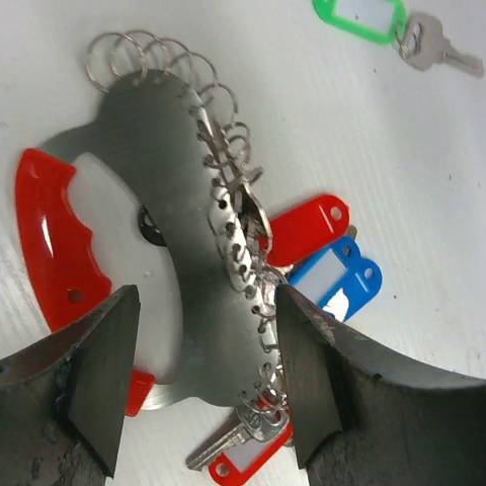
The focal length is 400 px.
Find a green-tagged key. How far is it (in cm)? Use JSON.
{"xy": [375, 20], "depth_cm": 18.3}
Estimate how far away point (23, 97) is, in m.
0.148
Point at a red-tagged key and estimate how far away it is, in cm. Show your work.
Location: (317, 222)
Edges: (294, 207), (316, 250)
Apparent size = √((316 − 294)² + (250 − 207)²) = 48 px
True size ≈ 2.3 cm
Distance = focal length × true size ÷ apparent size = 400 × 2.3 ÷ 48 = 19.2 cm
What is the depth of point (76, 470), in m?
0.080
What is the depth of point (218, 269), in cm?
17.4
